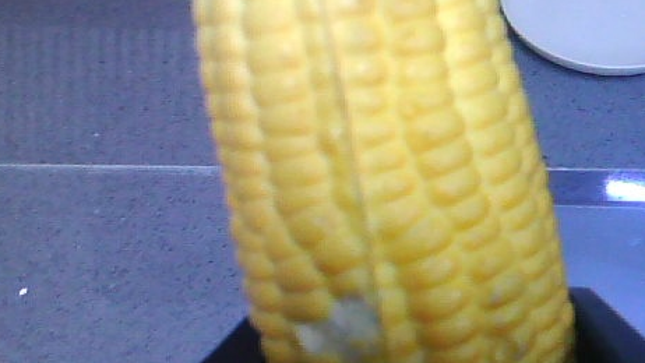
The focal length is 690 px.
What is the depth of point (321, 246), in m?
0.088
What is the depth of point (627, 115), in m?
0.585
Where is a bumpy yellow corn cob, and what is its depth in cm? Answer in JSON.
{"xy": [394, 231], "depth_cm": 8.7}
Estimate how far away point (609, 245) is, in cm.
63.9
